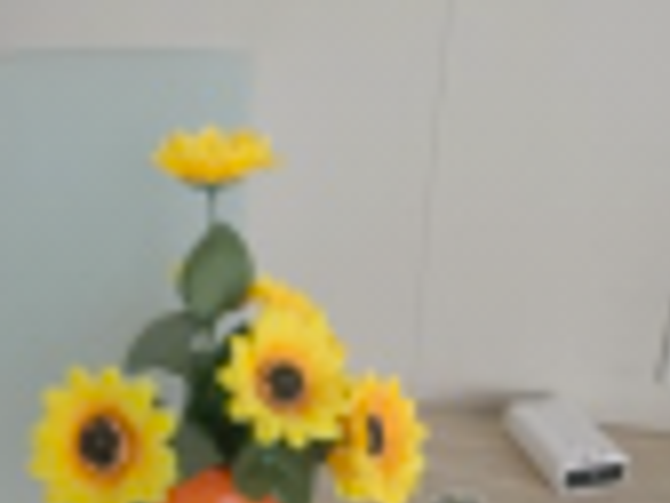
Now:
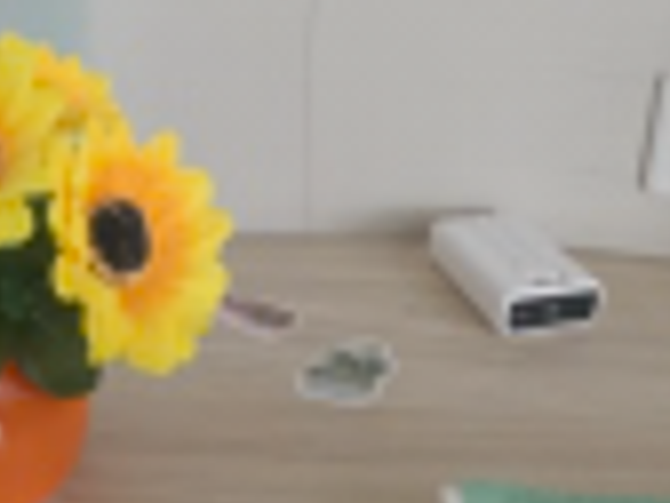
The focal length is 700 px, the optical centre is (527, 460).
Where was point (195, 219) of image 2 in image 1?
[407, 427]
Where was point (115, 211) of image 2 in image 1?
[371, 420]
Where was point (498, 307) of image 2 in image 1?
[556, 472]
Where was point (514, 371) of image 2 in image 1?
out of view
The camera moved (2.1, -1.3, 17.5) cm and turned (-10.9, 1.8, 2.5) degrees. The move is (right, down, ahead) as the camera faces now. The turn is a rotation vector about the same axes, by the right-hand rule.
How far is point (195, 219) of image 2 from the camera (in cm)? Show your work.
In image 1: (407, 427)
Lens distortion: too large to triangulate
Depth ≈ 17.9 cm
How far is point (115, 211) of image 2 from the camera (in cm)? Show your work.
In image 1: (371, 420)
Lens distortion: too large to triangulate
Depth ≈ 15.7 cm
